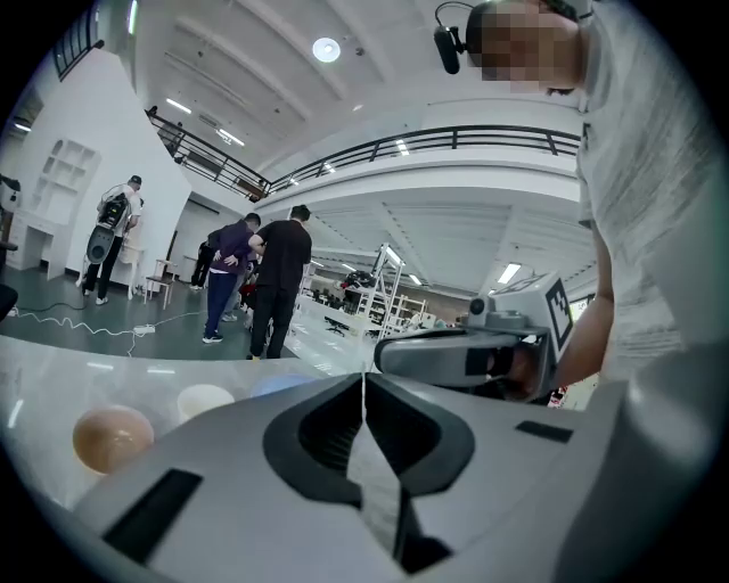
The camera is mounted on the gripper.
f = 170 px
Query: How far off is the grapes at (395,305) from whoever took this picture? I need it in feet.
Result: Not found
Query: Locate the hall with one point.
Result: (279,286)
